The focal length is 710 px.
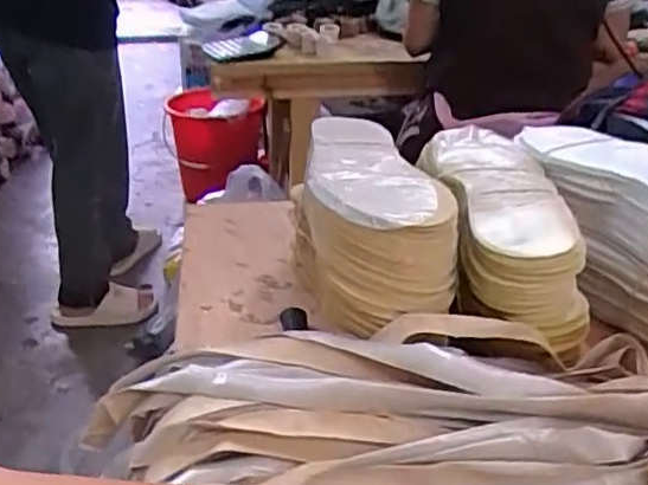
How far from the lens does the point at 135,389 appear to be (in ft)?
1.80

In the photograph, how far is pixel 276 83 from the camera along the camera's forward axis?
5.054 feet

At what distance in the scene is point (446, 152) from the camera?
675 mm

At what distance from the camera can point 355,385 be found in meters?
0.49

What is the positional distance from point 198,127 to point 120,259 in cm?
56.6

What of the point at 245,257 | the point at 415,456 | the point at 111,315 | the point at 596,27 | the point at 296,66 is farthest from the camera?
the point at 111,315

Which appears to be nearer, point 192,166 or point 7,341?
point 7,341

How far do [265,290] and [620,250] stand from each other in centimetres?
33.4

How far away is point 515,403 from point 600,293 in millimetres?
223

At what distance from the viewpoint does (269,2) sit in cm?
187.7

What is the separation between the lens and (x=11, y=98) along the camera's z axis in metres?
2.63

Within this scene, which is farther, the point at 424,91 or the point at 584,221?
the point at 424,91

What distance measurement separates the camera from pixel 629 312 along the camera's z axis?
2.128 ft

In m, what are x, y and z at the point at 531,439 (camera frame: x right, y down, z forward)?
(0.136, 0.130, 0.471)

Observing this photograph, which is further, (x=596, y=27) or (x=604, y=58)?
(x=604, y=58)

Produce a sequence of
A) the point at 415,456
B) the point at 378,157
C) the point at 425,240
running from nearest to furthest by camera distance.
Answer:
1. the point at 415,456
2. the point at 425,240
3. the point at 378,157

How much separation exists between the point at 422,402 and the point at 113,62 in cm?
127.0

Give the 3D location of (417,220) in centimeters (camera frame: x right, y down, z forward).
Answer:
(7.0, -1.6, 53.1)

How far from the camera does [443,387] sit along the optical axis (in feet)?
1.60

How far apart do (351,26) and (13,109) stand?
4.809 feet

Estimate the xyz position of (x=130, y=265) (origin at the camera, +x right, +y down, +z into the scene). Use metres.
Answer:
(-0.583, 0.070, 2.108)

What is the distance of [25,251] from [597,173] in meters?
2.22

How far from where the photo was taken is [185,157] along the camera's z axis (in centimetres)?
247.8
